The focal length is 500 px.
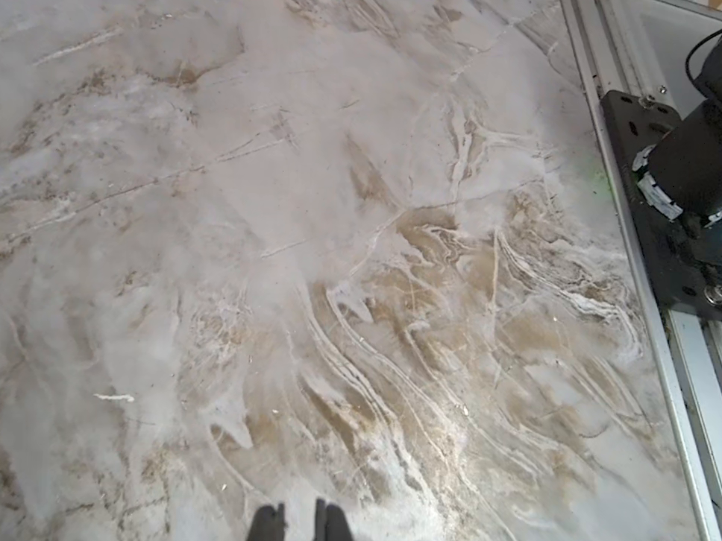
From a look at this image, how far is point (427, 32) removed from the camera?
448 millimetres

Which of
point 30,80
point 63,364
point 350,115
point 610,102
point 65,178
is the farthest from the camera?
point 610,102

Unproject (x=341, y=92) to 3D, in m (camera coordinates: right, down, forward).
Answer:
(-0.017, -0.127, 0.377)

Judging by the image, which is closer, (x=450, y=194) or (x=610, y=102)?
(x=450, y=194)

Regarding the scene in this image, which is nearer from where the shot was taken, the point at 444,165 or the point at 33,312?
the point at 33,312

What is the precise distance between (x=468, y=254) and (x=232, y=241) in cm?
15.3

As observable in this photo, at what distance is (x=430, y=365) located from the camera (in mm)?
289

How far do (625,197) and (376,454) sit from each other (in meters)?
0.287

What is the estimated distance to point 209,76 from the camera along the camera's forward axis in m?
0.344

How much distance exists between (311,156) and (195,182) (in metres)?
0.082

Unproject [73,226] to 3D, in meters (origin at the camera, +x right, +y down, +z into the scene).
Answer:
(-0.159, -0.023, 0.259)

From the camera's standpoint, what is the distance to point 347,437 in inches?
10.03

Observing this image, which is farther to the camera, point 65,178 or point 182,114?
point 182,114

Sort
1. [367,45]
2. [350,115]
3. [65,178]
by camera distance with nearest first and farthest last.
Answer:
1. [65,178]
2. [350,115]
3. [367,45]

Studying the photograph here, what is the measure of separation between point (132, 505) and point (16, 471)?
0.167 feet

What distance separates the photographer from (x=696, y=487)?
0.306 m

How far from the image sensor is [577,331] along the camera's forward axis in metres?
0.334

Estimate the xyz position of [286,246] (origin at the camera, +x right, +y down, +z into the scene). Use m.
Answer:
(-0.046, -0.013, 0.296)

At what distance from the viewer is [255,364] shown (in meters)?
0.257

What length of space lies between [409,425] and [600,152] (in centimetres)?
29.3

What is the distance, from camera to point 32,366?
22.1 centimetres

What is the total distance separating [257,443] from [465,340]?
0.133 metres

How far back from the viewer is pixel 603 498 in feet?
0.932
